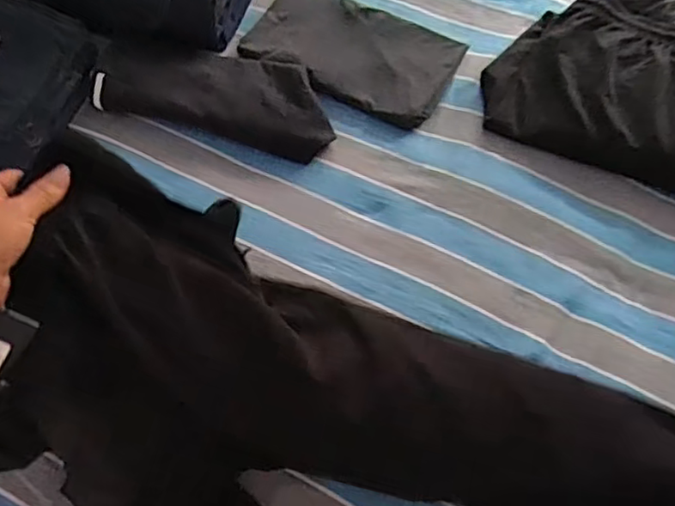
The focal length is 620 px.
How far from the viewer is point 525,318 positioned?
2.398 feet

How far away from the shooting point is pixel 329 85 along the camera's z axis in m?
0.874

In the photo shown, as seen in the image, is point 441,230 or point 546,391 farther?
point 441,230

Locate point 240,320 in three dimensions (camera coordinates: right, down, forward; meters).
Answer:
(-0.087, 0.060, 0.553)

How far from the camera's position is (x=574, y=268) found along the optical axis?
76.6 cm

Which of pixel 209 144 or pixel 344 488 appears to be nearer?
pixel 344 488

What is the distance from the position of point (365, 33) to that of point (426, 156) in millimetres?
223

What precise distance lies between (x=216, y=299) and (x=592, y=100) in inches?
22.34

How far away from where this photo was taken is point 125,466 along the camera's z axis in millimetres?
571

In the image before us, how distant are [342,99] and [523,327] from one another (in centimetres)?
39.1

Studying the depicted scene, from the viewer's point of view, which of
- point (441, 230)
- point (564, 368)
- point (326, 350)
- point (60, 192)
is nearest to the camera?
point (60, 192)

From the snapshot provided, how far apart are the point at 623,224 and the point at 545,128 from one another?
157 millimetres

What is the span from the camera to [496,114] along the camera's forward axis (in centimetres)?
85.4

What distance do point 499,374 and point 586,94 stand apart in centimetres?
40.8

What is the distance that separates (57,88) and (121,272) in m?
0.440

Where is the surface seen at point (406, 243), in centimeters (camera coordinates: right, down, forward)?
(8.6, -1.2, 78.1)

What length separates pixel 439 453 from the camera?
646 mm

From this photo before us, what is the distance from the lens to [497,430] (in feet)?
2.107

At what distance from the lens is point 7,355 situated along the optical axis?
1.318 ft

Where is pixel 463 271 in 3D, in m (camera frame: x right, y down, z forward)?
(0.152, 0.023, 0.758)

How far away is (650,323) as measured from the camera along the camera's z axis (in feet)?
2.443

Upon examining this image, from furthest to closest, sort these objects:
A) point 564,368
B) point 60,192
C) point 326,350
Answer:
point 564,368 > point 326,350 > point 60,192

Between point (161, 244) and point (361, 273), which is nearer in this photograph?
point (161, 244)
